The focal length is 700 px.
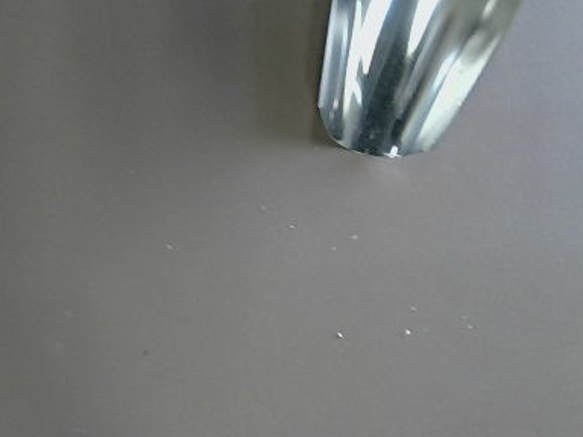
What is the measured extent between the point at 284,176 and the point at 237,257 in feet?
0.166

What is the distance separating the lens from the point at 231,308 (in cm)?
37.9

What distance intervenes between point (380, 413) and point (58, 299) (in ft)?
0.617

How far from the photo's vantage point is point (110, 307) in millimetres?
367

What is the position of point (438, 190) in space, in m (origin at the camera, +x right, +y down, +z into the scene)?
(0.083, -0.016, 0.399)

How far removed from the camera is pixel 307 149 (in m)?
0.383

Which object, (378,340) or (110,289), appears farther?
(378,340)

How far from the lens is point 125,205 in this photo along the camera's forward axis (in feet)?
1.201

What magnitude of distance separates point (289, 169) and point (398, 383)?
137 millimetres

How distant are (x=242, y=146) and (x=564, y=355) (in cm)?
22.8

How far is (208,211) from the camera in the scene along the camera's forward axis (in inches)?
14.75

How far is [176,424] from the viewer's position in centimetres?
37.7

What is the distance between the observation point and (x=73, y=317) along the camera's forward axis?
364 mm

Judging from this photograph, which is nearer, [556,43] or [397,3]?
[397,3]

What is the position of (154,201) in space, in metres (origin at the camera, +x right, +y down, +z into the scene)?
(-0.072, -0.009, 0.369)

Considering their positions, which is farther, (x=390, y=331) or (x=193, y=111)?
(x=390, y=331)

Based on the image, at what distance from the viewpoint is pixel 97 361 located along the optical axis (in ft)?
1.204

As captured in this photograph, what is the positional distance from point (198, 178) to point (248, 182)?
0.027 m

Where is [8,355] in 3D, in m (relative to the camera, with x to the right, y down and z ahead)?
(-0.145, 0.070, 0.358)

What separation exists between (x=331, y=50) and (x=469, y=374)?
20.1 centimetres

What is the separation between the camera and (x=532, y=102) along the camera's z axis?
0.407m
